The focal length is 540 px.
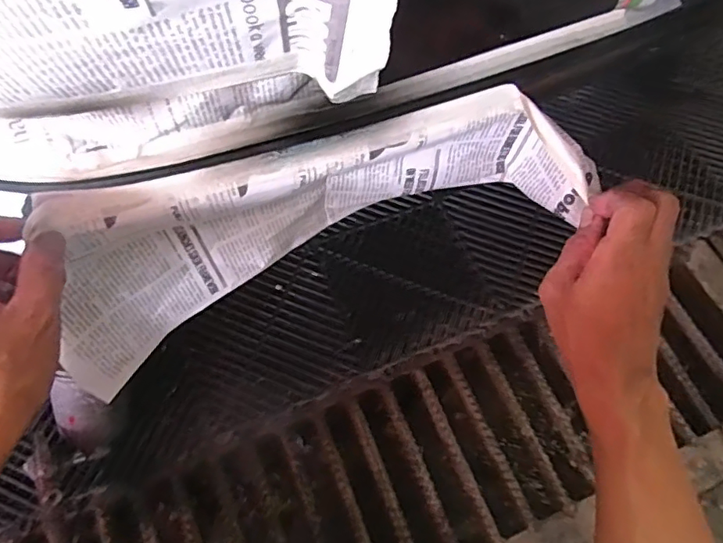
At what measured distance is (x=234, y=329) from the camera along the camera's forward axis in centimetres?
69.8

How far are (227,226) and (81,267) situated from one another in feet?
0.370

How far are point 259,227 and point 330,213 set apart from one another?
0.078m

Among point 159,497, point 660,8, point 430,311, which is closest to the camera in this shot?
point 660,8

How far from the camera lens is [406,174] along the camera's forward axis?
0.470 meters

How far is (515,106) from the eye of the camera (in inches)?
16.49

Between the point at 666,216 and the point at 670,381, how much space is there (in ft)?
1.416

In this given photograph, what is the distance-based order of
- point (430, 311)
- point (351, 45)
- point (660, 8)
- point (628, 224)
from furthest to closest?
point (430, 311) → point (660, 8) → point (628, 224) → point (351, 45)

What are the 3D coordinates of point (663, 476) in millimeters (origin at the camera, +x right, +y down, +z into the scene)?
(185, 126, 332)

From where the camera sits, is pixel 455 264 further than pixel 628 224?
Yes

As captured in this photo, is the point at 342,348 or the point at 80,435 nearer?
the point at 80,435

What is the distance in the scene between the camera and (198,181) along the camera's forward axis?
0.375 metres

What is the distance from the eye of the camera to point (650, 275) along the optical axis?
370 mm

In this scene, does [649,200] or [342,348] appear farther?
[342,348]

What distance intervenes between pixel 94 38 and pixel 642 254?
0.345m

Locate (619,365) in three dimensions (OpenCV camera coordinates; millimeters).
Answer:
(176, 64, 370)

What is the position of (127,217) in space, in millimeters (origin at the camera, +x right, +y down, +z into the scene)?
(-163, -37, 378)

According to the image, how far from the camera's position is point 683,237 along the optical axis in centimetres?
79.0

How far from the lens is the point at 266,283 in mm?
723

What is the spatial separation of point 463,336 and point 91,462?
47.3 centimetres

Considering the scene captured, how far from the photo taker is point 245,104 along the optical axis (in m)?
0.370

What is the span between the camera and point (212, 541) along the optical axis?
2.394 ft

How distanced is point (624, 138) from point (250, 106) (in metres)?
0.704
